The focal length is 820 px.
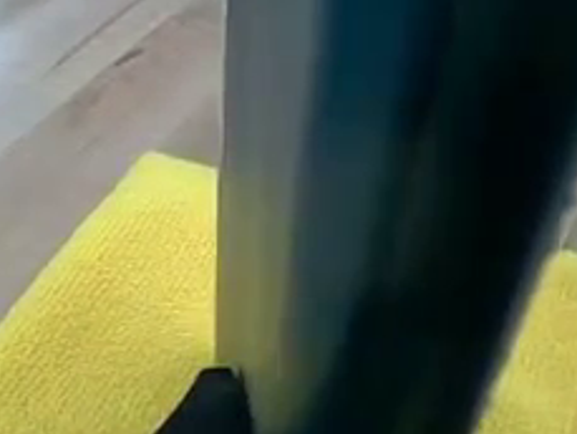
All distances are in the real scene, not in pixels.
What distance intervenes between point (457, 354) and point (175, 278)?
0.622 ft

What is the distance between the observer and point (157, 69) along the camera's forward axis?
1.069 ft

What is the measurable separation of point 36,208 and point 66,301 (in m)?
0.046

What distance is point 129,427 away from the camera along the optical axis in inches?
7.75

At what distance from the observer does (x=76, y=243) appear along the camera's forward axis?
9.66 inches

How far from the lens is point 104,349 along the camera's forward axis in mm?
216

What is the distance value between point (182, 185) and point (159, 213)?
0.015 m

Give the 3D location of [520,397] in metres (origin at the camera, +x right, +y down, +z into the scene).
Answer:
(0.058, 0.046, 0.210)

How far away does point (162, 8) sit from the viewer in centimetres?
36.3

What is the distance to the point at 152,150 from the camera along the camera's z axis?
287 millimetres

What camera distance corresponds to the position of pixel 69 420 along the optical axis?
197 mm

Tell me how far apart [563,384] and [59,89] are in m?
0.207

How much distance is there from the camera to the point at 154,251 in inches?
9.67

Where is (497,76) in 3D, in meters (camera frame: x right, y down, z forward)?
(0.011, -0.007, 0.046)

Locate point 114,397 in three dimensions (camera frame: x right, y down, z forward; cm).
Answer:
(-4.5, 4.6, 20.3)

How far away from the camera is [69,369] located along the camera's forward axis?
209 mm
